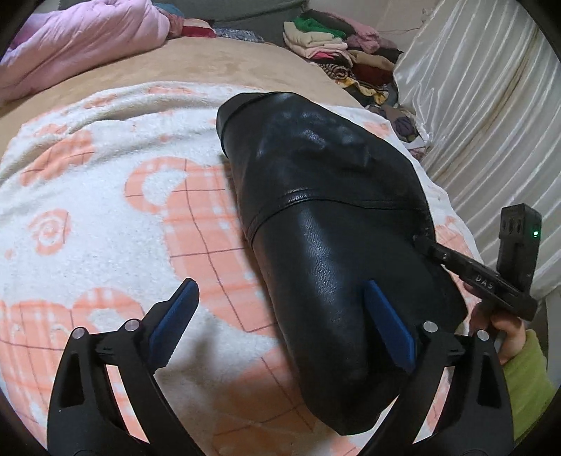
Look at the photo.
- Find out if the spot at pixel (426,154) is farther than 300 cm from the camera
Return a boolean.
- false
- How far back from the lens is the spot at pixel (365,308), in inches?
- The camera is 4.2 in from the spot at pixel (365,308).
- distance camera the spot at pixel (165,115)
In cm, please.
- Roughly 28.6 cm.
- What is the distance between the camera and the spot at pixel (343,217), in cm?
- Its depth is about 14.2 cm.
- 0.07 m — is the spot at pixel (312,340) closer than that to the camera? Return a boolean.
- false
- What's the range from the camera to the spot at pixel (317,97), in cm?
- I'd say 59.4 cm.
